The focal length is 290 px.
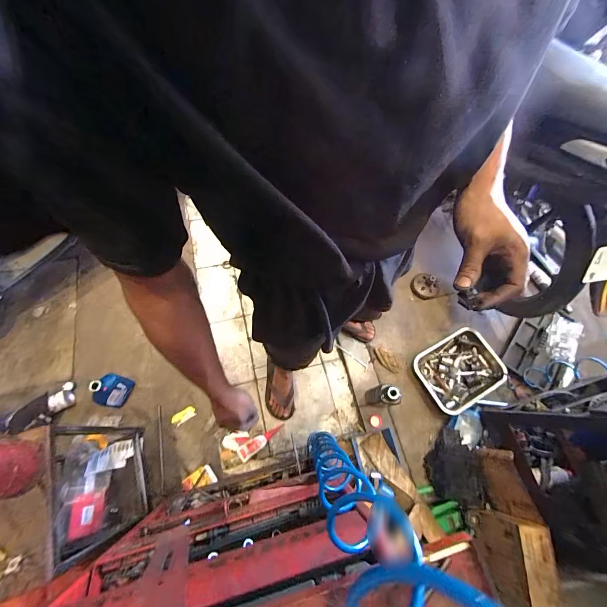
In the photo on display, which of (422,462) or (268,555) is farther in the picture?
(422,462)

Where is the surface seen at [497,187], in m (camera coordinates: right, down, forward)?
(0.211, -0.126, 0.320)

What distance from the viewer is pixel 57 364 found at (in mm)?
1256

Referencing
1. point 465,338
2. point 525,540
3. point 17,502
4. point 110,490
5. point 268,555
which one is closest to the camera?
point 268,555

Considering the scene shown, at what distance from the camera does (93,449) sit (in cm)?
105.2

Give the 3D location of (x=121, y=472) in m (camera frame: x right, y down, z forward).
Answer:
(-0.685, 0.635, 1.110)

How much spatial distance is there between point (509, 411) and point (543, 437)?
0.392 feet

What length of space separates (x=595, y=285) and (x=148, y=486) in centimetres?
161.8

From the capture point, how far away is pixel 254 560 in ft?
1.40

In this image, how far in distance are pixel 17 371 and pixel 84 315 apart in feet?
1.11

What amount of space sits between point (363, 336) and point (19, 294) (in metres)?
1.53

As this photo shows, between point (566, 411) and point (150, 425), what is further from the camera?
point (150, 425)

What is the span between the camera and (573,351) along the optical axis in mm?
1228

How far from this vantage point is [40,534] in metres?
0.60

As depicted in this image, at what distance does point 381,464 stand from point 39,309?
1594mm

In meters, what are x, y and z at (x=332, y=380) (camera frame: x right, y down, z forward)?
(0.124, 0.329, 1.261)

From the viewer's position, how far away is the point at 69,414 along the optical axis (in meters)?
1.13

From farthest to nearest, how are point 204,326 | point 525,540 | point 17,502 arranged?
point 525,540 > point 17,502 > point 204,326

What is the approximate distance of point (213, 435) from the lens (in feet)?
3.72

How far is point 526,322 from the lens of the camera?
1355 mm

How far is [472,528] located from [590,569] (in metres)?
0.30

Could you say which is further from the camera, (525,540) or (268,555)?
(525,540)

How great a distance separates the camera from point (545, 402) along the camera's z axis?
110.2cm
